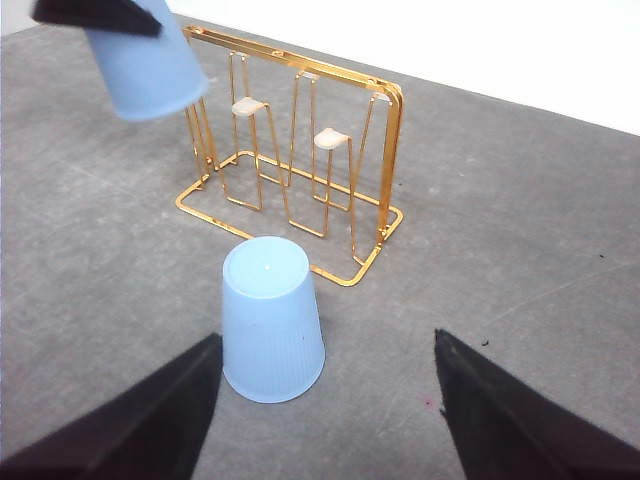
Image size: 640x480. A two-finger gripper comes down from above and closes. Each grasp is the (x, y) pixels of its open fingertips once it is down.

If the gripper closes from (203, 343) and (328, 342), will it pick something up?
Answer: No

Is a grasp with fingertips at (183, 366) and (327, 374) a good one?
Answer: No

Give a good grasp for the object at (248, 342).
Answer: [[206, 312], [329, 298]]

